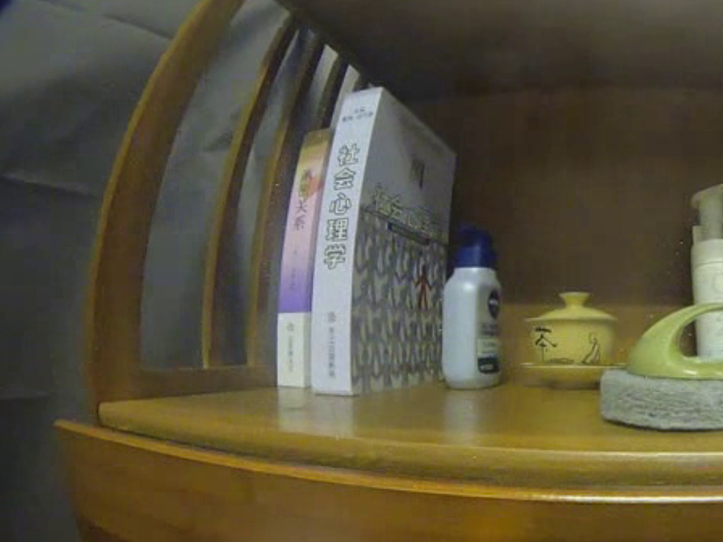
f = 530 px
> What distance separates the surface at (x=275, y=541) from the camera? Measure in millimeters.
179 millimeters
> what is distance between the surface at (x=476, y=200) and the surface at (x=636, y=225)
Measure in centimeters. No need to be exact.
17 centimeters
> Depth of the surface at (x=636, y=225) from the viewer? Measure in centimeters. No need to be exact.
47 centimeters
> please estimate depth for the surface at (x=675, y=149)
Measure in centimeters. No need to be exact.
47 centimeters
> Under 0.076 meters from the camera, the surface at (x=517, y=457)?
no
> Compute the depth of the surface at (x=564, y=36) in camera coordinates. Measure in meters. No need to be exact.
0.44 meters
